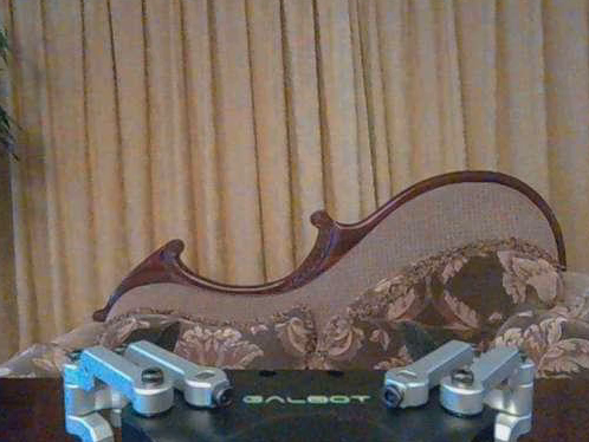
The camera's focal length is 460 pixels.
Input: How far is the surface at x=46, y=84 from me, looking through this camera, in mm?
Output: 2328 mm
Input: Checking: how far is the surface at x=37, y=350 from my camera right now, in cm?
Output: 138.9 cm
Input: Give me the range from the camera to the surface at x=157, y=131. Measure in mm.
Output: 2276 mm
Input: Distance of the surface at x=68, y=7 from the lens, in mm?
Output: 2306 mm
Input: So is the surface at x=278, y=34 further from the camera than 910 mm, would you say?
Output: yes
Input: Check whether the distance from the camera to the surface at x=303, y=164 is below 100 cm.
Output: no
